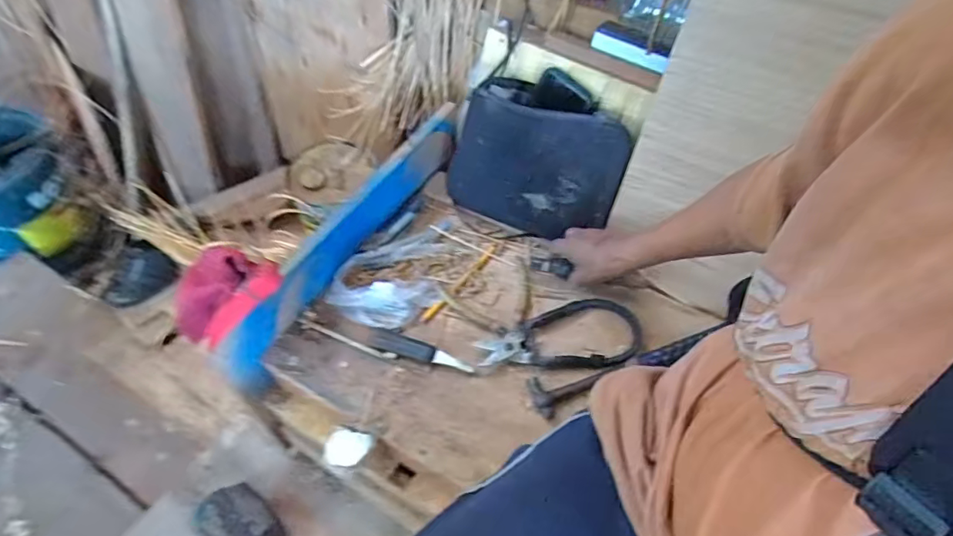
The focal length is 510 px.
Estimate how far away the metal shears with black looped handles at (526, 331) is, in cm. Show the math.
Opposite edges: (477, 343), (643, 342)
True size parallel to the image plane ≈ 21.6 cm
Size in the image = √((643 - 477)² + (343 - 342)²) = 166 px
Depth = focal length × true size / size in the image = 510 × 21.6 / 166 = 66.4 cm
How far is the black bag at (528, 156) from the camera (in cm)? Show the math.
Opposite edges: (458, 134), (617, 194)
True size parallel to the image plane ≈ 23.7 cm
Size in the image = √((617 - 458)² + (194 - 134)²) = 170 px
Depth = focal length × true size / size in the image = 510 × 23.7 / 170 = 71.1 cm
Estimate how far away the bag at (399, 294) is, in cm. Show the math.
Opposite edges: (324, 302), (459, 247)
True size parallel to the image plane ≈ 19.9 cm
Size in the image = √((459 - 324)² + (302 - 247)²) = 146 px
Depth = focal length × true size / size in the image = 510 × 19.9 / 146 = 69.5 cm
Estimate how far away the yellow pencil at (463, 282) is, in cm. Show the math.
Opposite edges: (498, 243), (421, 322)
True size parallel to the image plane ≈ 15.4 cm
Size in the image = √((498 - 421)² + (322 - 243)²) = 110 px
Depth = focal length × true size / size in the image = 510 × 15.4 / 110 = 71.4 cm
